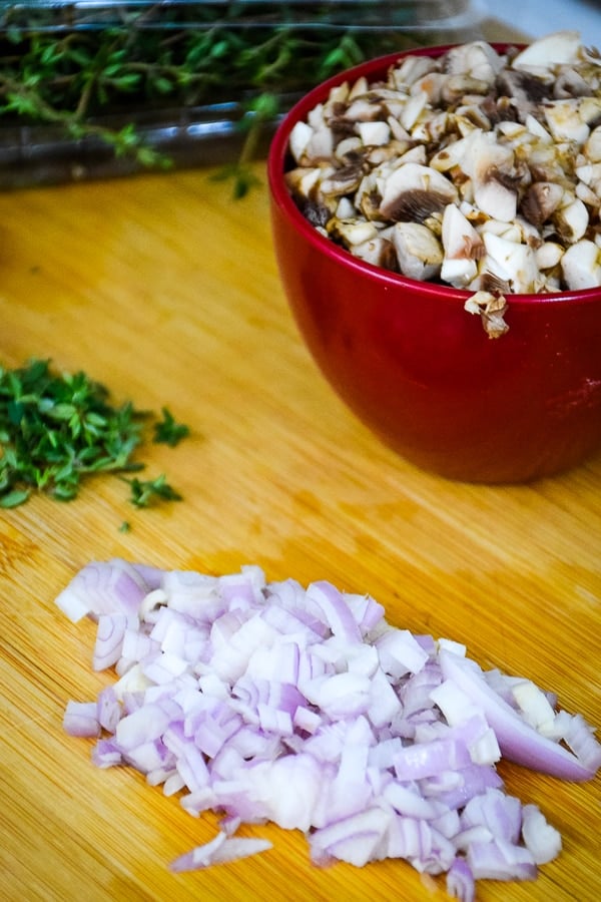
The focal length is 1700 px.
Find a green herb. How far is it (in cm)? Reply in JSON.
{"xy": [151, 491], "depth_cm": 40.9}
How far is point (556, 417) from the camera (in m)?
0.38
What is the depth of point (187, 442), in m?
0.43
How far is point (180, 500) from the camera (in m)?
0.41
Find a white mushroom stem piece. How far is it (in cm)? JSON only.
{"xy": [460, 248], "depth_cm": 36.2}
